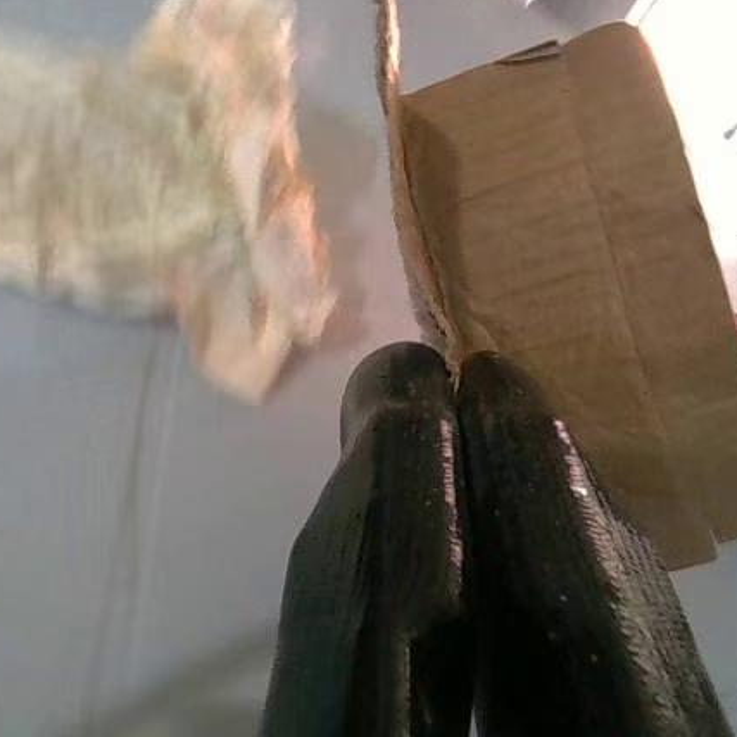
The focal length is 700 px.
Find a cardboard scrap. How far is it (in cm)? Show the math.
Location: (556, 245)
Edges: (415, 301), (703, 216)
Apparent size = √((703 - 415)² + (301 - 216)²) = 300 px
True size ≈ 5.1 cm
Distance from the camera = focal length · true size / apparent size = 700 · 5.1 / 300 = 11.9 cm
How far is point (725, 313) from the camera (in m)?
0.118
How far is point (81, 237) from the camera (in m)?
0.158
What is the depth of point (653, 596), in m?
0.062
